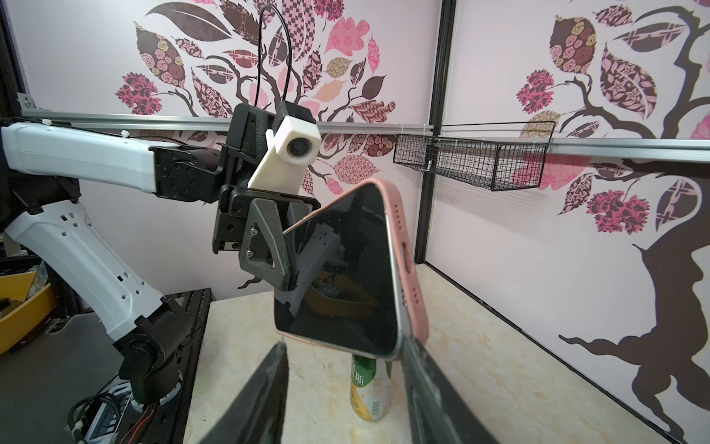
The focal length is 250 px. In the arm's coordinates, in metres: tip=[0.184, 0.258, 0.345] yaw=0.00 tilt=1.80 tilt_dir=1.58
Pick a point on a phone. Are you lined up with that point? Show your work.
Phone: pixel (353, 307)
Going straight down, the gripper lands: below the image
Error right in the image: about 0.006 m
Error up in the image: about 0.023 m
Image right, in the arm's axes = (cos(yaw), sin(yaw)) = (cos(0.00), sin(0.00)) = (1.000, 0.000)
Image up, in the arm's axes = (-sin(yaw), cos(yaw)) = (0.000, 1.000)
Move = error right * image right + error up * image up = 0.006 * (1.000, 0.000) + 0.023 * (0.000, 1.000) = (0.006, 0.023) m
New position = tip + move = (0.184, 0.258) + (0.006, 0.023) = (0.190, 0.281) m
Length of the move = sqrt(0.006^2 + 0.023^2) = 0.024 m
Lined up (within 0.02 m)? 0.024 >= 0.02, so no
